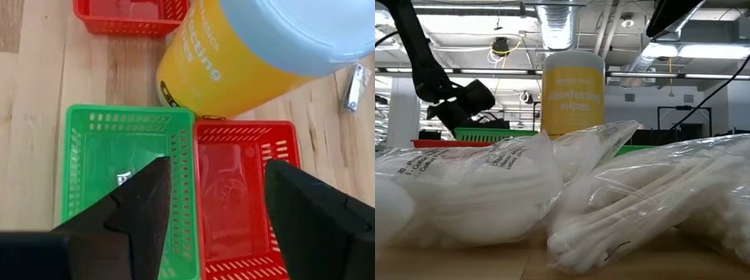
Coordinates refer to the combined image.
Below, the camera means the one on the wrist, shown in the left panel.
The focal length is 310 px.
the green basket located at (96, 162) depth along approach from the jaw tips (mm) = 180
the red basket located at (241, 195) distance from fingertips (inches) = 10.1
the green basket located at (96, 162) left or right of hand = left
